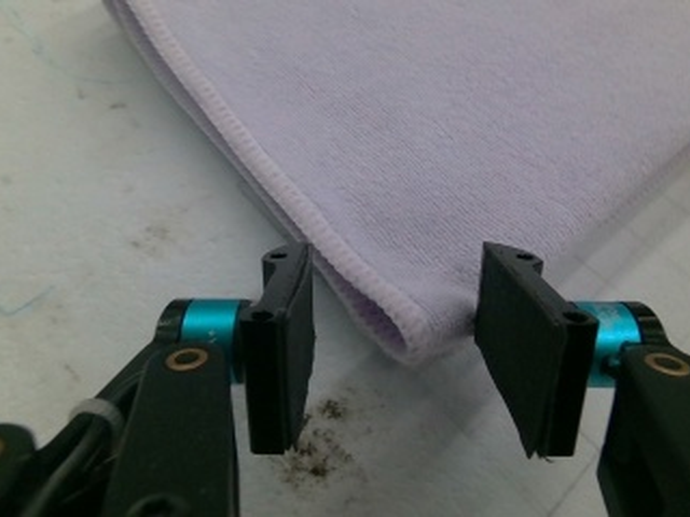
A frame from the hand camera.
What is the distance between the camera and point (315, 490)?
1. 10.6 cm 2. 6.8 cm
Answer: 1. 10.6 cm
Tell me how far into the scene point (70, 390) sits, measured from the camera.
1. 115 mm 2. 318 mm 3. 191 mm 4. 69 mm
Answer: 1. 115 mm
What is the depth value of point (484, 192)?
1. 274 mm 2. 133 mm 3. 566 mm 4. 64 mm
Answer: 2. 133 mm
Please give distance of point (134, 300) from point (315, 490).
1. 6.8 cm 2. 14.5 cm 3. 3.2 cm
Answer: 1. 6.8 cm
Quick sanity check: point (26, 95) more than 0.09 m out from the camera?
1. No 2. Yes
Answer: 2. Yes
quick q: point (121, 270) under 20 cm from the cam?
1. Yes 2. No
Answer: 1. Yes
